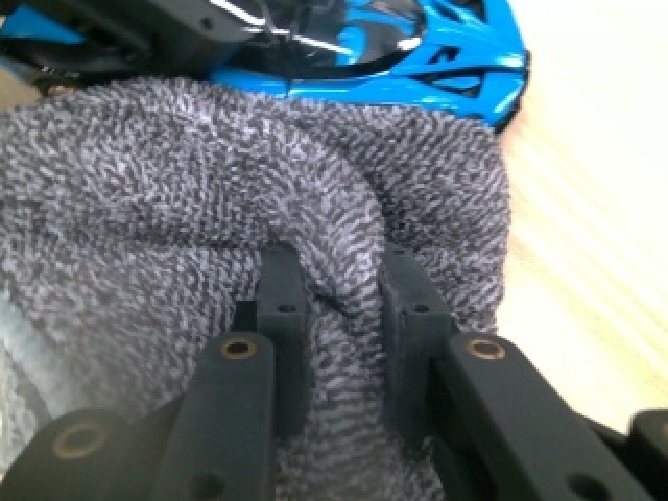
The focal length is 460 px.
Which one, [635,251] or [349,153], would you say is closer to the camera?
[349,153]

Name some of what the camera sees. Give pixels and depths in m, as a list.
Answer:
- nubby grey knit cloth (168, 209): 0.083 m

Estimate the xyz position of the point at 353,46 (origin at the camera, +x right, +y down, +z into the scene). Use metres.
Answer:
(0.005, -0.052, 0.117)

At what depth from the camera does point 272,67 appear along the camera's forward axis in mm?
113

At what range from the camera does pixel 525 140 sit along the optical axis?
0.138m

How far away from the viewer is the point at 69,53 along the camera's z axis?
0.108m

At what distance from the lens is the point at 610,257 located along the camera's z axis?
12.8 centimetres

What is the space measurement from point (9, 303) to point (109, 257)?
1.8 cm

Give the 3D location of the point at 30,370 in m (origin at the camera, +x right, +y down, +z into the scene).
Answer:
(-0.052, 0.021, 0.073)

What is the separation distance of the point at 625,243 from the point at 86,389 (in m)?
0.135

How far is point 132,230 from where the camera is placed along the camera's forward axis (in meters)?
0.082

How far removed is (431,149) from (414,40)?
4.5cm

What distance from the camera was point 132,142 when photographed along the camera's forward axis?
0.273 ft

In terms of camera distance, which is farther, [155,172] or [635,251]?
[635,251]

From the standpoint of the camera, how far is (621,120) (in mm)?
142

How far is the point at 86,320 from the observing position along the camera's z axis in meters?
0.076

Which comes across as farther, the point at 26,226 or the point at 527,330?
the point at 527,330

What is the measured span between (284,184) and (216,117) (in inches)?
0.76
